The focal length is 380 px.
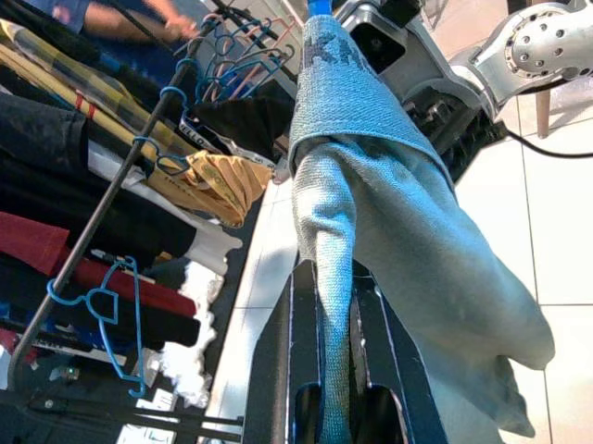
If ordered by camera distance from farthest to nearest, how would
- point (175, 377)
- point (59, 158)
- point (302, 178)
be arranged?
point (175, 377), point (59, 158), point (302, 178)

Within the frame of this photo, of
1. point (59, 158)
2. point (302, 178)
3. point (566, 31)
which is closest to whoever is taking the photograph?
point (302, 178)

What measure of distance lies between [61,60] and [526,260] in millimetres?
1223

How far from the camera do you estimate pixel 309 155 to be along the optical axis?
10.3 cm

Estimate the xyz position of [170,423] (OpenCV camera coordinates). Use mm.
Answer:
(-242, 385, 703)

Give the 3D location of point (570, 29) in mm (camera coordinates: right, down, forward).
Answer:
(201, -141, 274)

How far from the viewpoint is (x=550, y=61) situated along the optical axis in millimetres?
288

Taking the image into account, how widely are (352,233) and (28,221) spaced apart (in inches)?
31.13

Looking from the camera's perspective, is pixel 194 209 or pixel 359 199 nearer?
pixel 359 199

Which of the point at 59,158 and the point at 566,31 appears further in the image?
the point at 59,158

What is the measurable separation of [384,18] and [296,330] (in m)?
0.190

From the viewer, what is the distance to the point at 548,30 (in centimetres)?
27.9

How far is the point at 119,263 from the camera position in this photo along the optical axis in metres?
0.782

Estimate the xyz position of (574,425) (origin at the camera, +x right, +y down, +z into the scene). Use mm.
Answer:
(581, 432, 781)

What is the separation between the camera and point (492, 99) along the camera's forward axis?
300 mm

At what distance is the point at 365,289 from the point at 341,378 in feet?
0.072

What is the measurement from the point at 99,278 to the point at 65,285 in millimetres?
91

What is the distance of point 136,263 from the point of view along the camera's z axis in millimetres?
897

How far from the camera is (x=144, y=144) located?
852mm

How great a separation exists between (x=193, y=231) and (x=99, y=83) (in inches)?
15.85

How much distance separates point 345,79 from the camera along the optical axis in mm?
111

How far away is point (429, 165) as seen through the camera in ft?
0.425

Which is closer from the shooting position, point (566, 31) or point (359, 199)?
point (359, 199)
